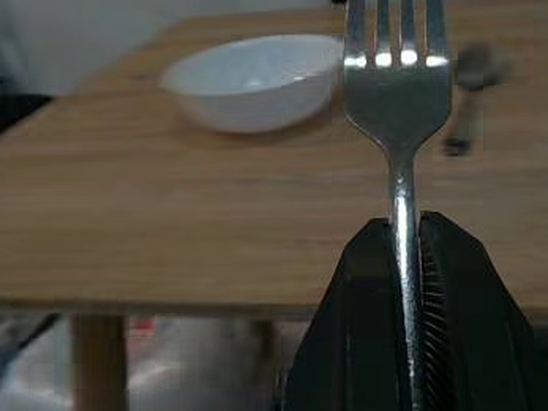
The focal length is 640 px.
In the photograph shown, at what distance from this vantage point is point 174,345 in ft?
3.375

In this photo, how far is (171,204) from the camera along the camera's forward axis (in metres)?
0.431

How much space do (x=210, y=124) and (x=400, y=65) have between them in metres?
0.407

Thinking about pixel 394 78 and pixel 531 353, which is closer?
pixel 531 353

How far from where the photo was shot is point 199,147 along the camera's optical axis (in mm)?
513

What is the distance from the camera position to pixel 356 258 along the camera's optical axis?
0.299ft

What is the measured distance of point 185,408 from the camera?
988 mm

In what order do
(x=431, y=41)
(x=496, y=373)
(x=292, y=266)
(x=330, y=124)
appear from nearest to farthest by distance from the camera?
(x=496, y=373), (x=431, y=41), (x=292, y=266), (x=330, y=124)

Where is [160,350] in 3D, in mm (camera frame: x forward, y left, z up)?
(1039, 175, -223)

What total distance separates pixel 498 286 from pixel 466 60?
52.0 centimetres

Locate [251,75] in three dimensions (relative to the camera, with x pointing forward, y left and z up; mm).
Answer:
(585, 20, 120)

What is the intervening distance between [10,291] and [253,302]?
141 mm

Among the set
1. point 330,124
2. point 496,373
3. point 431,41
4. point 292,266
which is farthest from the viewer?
point 330,124

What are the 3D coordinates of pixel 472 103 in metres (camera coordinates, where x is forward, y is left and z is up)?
(0.489, -0.157, 0.080)

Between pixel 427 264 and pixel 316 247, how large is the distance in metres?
0.259

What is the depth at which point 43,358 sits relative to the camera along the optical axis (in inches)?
43.26

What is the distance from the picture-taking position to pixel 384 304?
80 millimetres

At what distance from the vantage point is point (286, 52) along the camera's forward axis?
1.930 feet

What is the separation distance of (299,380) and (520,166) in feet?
1.152

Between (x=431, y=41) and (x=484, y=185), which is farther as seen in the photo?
(x=484, y=185)

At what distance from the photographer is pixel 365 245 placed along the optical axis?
0.094 metres

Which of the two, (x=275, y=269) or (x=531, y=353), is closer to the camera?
(x=531, y=353)
